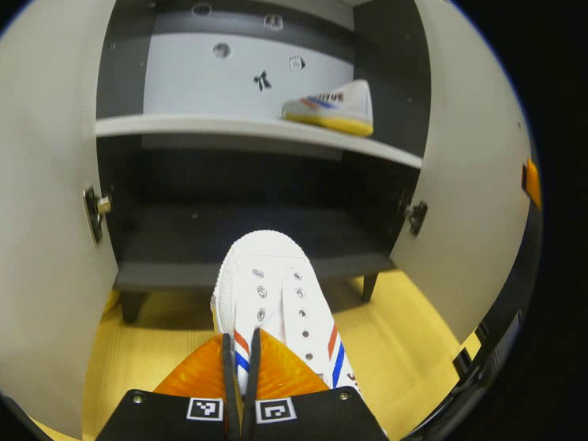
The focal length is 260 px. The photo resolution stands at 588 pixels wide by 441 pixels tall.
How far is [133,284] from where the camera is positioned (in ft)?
0.78

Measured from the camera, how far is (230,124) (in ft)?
0.65

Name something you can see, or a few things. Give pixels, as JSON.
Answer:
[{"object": "white shoe", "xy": [279, 297]}, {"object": "matching shoe", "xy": [331, 108]}]

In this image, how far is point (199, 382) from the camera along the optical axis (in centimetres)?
7.1

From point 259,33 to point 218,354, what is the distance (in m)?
0.51

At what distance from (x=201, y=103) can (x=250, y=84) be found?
9.8 centimetres

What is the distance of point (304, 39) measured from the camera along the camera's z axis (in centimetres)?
37.0

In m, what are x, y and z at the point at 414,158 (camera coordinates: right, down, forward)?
(0.184, -0.101, 0.336)

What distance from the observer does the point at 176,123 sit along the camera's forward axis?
7.15 inches

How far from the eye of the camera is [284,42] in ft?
1.19

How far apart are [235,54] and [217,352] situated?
0.48 m

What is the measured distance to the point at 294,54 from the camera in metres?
0.38

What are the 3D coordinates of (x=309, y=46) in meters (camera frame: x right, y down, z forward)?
(0.055, -0.382, 0.382)

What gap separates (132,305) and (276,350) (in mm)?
279

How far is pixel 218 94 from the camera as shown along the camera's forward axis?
15.09 inches
